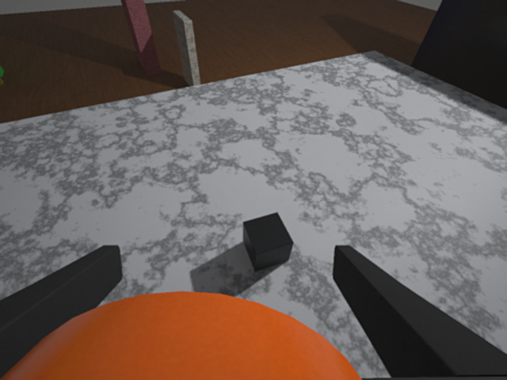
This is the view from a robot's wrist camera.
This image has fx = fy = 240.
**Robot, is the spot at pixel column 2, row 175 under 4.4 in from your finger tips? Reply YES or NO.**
NO

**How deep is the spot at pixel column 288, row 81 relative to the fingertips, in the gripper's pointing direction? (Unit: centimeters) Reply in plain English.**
The forward distance from the fingertips along the gripper's pointing direction to the spot at pixel column 288, row 81 is 25.2 cm.

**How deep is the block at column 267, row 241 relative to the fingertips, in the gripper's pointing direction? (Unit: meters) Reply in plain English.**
In the pointing direction, the distance still to close between the jaws and the block at column 267, row 241 is 0.028 m.

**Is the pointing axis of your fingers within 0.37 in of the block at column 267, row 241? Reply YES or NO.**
NO

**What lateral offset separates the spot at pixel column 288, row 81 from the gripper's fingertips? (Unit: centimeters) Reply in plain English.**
Measured sideways from the fingers, the position of the spot at pixel column 288, row 81 is 6.5 cm right.

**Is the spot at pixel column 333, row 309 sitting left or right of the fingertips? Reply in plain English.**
Relative to my fingers, the spot at pixel column 333, row 309 is on my right.

